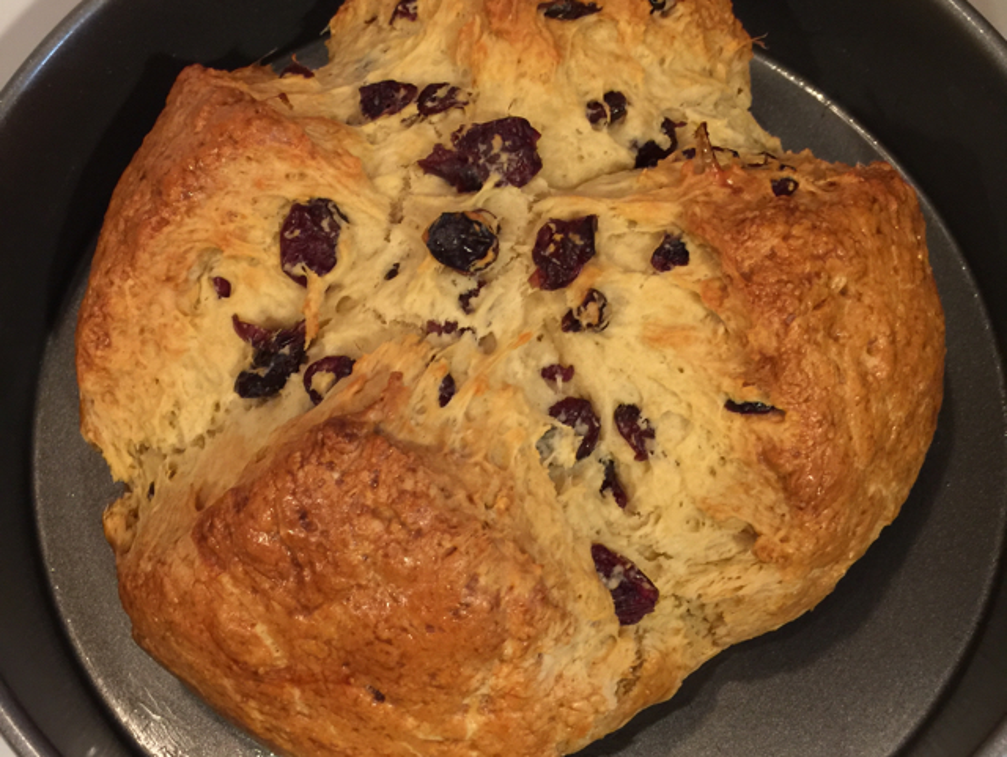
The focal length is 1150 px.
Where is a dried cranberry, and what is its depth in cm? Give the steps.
Location: (486, 155)
Edge pixels: (420, 167), (537, 142)
Apparent size = √((537 − 420)² + (167 − 142)²) = 120 px
True size ≈ 2.5 cm
Distance = focal length × true size ÷ apparent size = 1150 × 2.5 ÷ 120 = 24.0 cm
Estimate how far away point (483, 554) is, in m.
0.22
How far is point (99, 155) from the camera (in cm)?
29.2
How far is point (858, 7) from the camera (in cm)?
29.6
